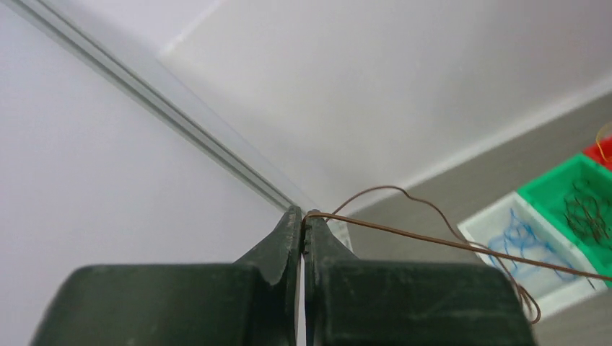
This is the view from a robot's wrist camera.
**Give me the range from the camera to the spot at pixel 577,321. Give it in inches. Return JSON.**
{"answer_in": 19.0}

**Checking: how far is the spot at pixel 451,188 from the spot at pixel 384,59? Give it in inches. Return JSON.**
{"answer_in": 13.9}

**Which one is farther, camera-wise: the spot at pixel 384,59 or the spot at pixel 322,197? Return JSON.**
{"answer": "spot at pixel 322,197"}

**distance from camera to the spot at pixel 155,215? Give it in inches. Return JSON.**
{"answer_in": 17.9}

